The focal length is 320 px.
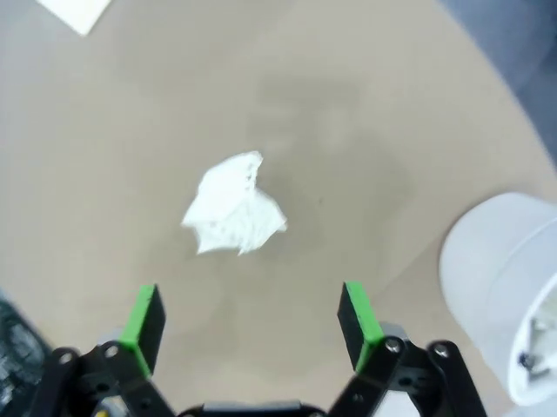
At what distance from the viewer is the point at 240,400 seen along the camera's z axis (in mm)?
322

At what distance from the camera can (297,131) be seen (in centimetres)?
24.7

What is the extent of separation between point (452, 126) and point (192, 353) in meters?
0.337

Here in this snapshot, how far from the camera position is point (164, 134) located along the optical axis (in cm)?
25.3

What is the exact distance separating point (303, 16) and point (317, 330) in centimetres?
28.4

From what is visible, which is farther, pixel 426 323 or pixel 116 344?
pixel 426 323

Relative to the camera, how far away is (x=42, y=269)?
0.296 metres

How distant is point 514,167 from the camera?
0.243 m

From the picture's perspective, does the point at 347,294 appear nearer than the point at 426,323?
Yes

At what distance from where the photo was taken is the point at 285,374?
30.8 centimetres

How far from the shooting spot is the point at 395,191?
255 mm

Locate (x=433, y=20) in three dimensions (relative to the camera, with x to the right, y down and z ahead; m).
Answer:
(0.135, -0.171, 0.215)

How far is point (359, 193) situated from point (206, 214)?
125mm

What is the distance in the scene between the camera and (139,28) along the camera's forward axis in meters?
0.228

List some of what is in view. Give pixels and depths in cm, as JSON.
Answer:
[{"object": "bin", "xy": [496, 277], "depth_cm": 17.6}]

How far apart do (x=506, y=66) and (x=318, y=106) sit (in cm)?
19.3

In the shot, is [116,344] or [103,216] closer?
[116,344]

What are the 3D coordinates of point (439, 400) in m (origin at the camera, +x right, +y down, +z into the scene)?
(0.049, 0.056, 0.077)
